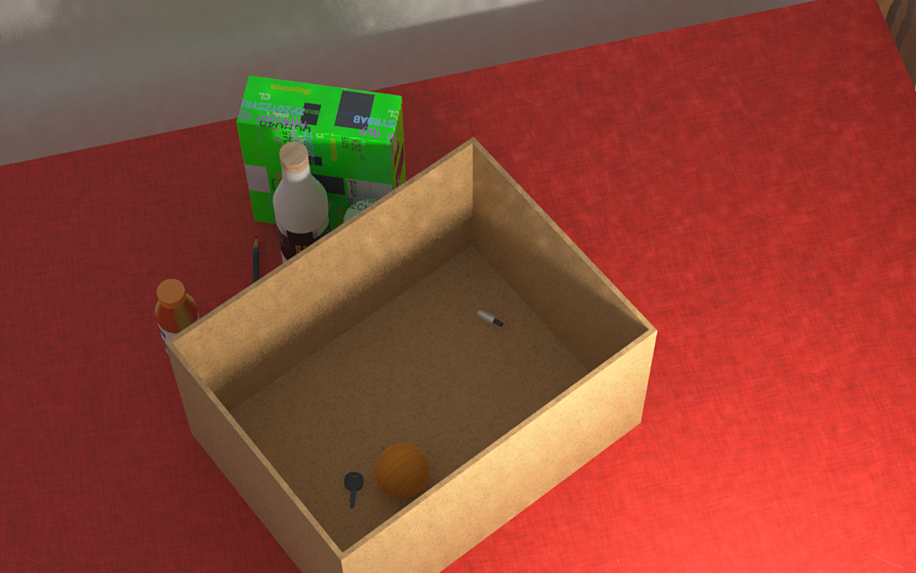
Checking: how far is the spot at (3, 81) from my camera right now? It's roughly 2.42 m from the lens.
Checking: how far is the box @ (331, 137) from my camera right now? It's roughly 2.13 m from the lens.
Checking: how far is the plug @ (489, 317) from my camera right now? It's roughly 2.24 m from the lens.
